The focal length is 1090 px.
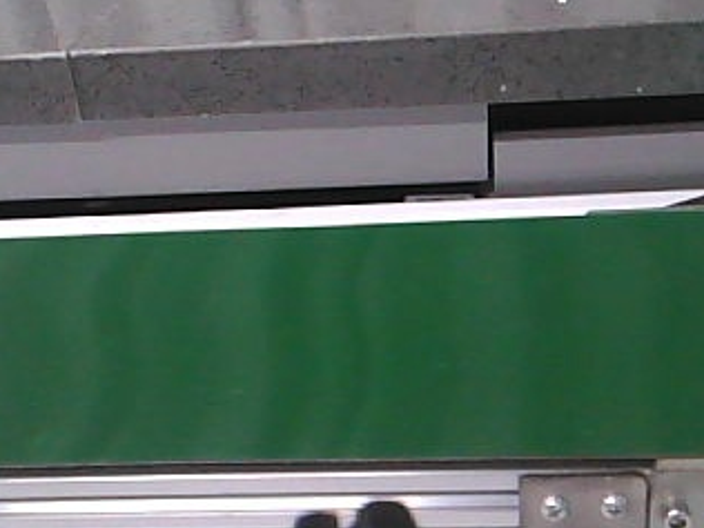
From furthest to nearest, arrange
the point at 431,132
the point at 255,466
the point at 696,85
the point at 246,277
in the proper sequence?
the point at 431,132
the point at 696,85
the point at 246,277
the point at 255,466

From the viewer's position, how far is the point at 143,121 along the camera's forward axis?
0.610 meters

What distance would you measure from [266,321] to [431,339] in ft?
0.191

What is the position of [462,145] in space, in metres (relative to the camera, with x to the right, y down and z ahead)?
(0.061, -0.066, 0.612)

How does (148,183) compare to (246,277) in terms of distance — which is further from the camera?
(148,183)

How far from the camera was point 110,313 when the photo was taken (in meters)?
0.389

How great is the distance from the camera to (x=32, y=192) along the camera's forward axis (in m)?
0.638

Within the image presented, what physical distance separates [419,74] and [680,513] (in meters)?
0.337

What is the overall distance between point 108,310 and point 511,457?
0.536 feet

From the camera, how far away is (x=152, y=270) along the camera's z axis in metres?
0.414

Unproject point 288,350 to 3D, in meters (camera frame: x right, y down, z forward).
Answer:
(-0.021, 0.028, 0.358)

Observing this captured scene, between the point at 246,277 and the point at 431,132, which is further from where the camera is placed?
the point at 431,132

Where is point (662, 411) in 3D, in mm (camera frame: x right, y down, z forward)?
(88, 42, 312)

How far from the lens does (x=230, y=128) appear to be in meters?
0.613

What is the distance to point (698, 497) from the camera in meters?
0.290

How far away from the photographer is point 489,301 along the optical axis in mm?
375

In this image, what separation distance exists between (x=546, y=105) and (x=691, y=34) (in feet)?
0.269

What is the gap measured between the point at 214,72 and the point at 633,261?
0.280 m

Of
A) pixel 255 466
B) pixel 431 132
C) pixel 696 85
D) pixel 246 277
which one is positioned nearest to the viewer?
pixel 255 466

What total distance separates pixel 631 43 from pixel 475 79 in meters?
0.080

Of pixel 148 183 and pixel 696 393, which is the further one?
pixel 148 183

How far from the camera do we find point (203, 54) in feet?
1.914

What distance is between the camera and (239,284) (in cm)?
40.0
